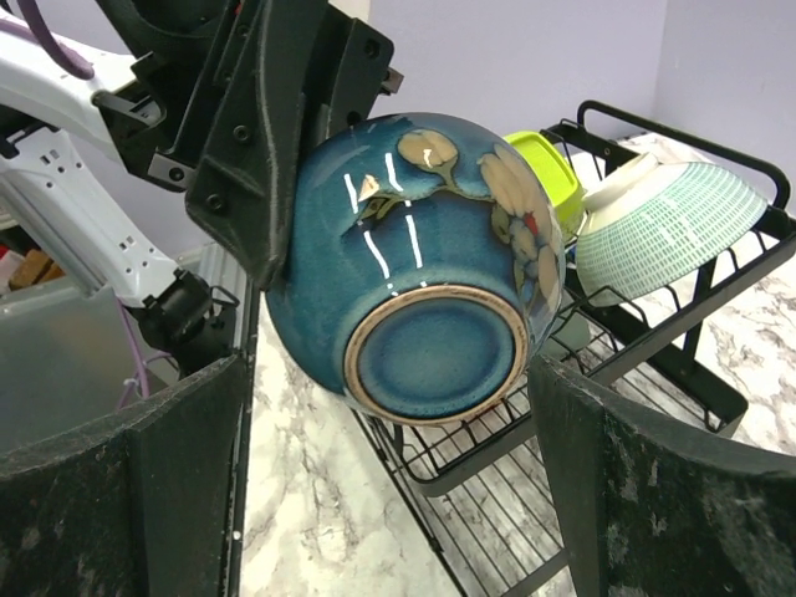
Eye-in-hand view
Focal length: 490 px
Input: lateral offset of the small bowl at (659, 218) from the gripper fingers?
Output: Right 14.4 centimetres.
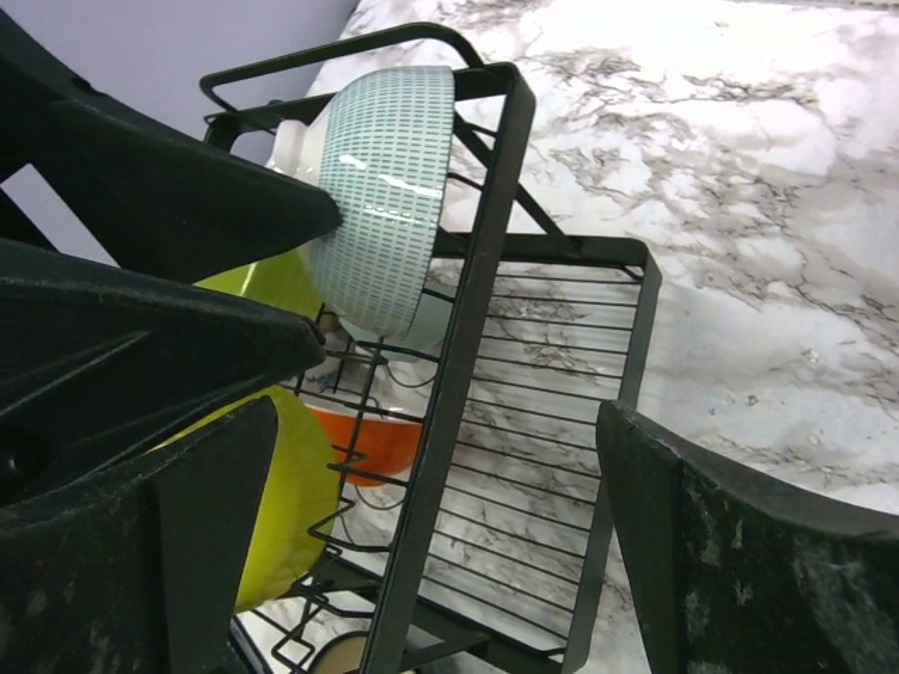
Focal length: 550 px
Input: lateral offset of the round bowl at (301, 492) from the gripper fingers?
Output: Left 5.8 centimetres.
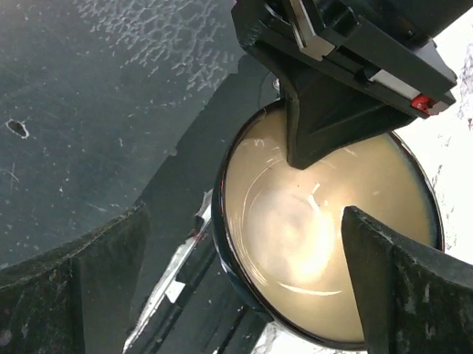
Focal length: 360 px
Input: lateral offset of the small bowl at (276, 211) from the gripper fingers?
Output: Right 1.7 centimetres.
